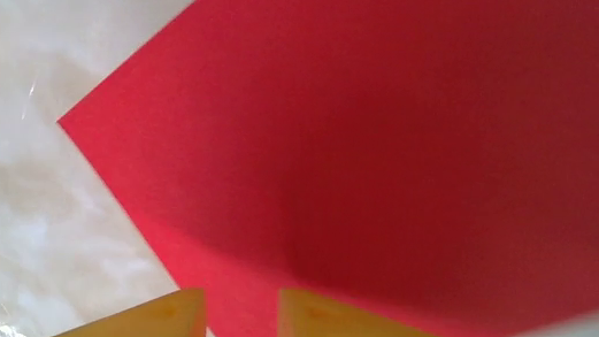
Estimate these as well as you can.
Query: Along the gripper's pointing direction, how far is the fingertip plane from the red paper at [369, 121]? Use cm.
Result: 1 centimetre
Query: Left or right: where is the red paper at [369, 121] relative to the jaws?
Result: right
